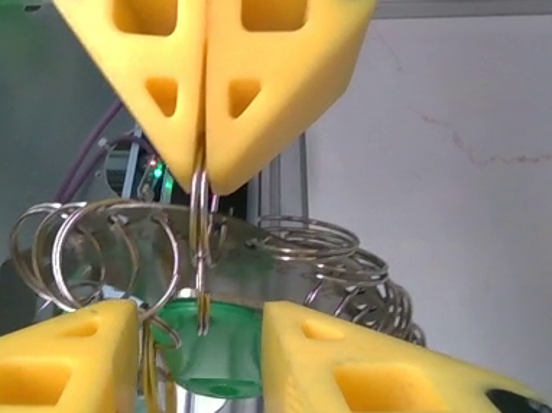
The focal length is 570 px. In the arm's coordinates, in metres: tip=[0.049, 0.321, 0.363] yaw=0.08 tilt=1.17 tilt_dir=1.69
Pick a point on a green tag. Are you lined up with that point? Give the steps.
Green tag: pixel (223, 350)
Spot straight below the gripper: (208, 360)
Error right in the picture ≈ 0.003 m
Error up in the picture ≈ 0.002 m
Picture right, in the arm's axes = (cos(yaw), sin(yaw)) = (cos(0.08), sin(0.08)) = (0.997, 0.080)
Picture up, in the arm's axes = (-sin(yaw), cos(yaw)) = (-0.080, 0.997)
Move = error right * picture right + error up * picture up = 0.003 * (0.997, 0.080) + 0.002 * (-0.080, 0.997) = (0.003, 0.002) m
New position = tip + move = (0.049, 0.321) + (0.003, 0.002) = (0.052, 0.323) m
Distance to move = sqrt(0.003^2 + 0.002^2) = 0.004 m
Lined up (within 0.02 m)? 0.004 < 0.02, so yes
